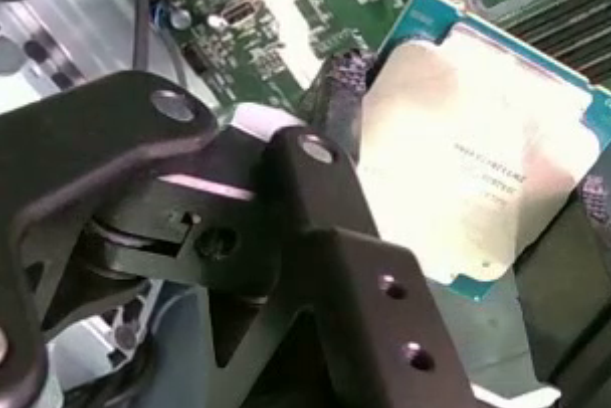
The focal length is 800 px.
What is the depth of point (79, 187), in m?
0.087
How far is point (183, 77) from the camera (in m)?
0.337
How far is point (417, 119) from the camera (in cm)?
14.2
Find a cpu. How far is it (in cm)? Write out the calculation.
Pixel: (499, 135)
Edge pixels: (367, 93), (560, 208)
Size in the image = √((560 − 367)² + (208 − 93)²) = 225 px
True size ≈ 4.2 cm
Distance = focal length × true size ÷ size in the image = 800 × 4.2 ÷ 225 = 14.9 cm
